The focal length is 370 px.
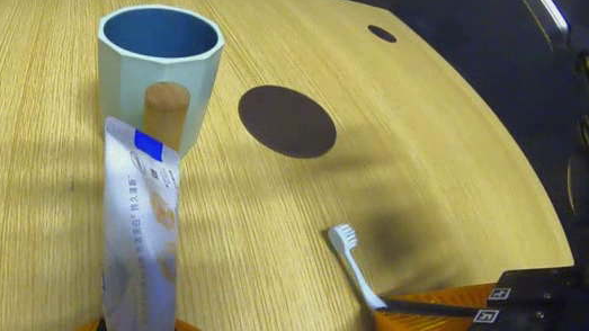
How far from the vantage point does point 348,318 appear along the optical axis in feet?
0.807

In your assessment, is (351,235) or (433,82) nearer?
(351,235)

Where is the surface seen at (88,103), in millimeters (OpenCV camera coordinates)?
(-178, -68, 278)

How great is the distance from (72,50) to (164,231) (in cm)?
32.1

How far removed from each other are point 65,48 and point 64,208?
0.759 feet

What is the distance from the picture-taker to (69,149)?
0.788ft

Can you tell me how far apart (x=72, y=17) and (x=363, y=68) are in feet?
1.309

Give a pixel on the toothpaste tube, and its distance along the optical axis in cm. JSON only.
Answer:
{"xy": [139, 245], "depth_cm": 11.2}

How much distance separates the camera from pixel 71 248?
0.630 ft

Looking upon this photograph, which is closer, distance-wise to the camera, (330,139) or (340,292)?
(340,292)

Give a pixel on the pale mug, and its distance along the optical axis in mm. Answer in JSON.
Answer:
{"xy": [159, 65], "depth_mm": 180}

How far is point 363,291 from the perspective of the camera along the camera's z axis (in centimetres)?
25.8

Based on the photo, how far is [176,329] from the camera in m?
0.127

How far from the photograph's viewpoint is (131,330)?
106 millimetres

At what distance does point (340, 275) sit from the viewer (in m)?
0.265

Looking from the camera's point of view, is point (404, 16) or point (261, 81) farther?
point (404, 16)

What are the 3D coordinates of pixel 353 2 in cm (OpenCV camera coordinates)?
(15.9, -37.7, 69.6)

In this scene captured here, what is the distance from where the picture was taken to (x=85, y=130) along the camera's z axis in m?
0.257

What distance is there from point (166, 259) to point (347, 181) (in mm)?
234
